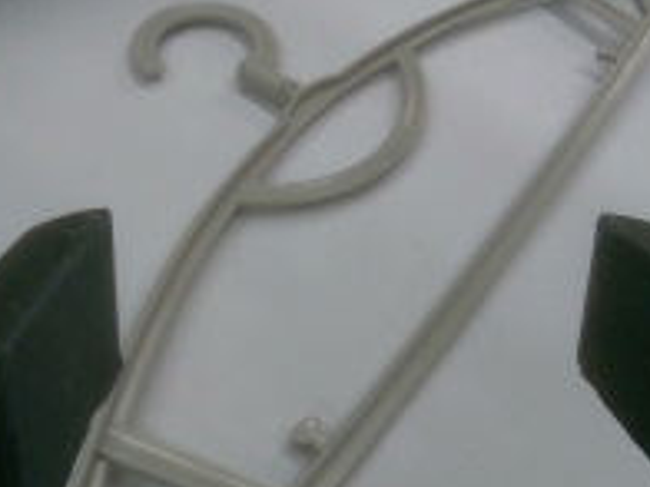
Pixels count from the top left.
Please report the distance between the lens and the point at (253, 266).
25.5 cm
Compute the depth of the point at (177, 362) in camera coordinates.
23.0 cm
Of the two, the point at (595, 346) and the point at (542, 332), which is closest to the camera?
The point at (595, 346)
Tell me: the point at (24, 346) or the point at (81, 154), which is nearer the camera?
The point at (24, 346)
